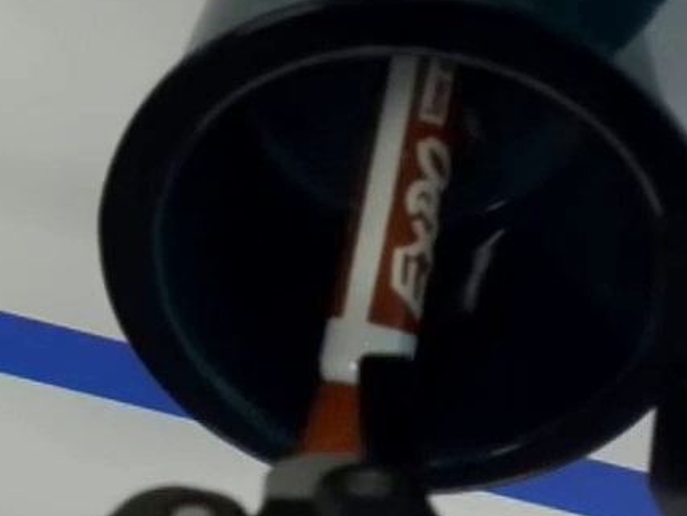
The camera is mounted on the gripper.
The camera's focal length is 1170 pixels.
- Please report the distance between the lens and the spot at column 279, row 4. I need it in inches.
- About 7.0 inches from the camera.
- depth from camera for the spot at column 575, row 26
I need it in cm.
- 17.8 centimeters or so.
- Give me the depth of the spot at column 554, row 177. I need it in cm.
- It's 23.4 centimeters away.
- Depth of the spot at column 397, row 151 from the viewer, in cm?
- Roughly 22.1 centimeters.
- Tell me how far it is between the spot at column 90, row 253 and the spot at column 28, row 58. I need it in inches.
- Around 2.3 inches.
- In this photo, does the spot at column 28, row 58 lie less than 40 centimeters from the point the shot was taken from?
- yes
